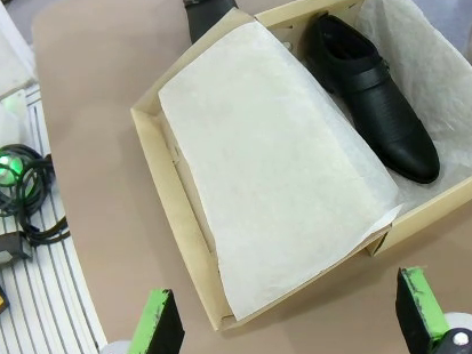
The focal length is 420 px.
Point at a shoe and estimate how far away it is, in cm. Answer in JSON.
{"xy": [346, 63], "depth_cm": 49.4}
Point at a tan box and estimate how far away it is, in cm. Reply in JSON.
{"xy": [287, 21], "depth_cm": 50.3}
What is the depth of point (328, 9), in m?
0.519
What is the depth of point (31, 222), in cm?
62.4
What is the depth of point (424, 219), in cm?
42.3
